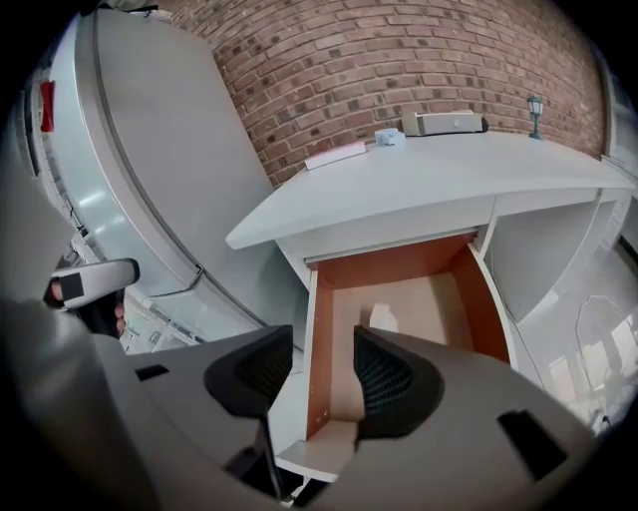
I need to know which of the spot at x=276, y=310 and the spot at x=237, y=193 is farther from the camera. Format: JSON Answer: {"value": "spot at x=276, y=310"}
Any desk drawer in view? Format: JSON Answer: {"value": true}
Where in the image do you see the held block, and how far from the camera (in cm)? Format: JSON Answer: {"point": null, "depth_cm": null}
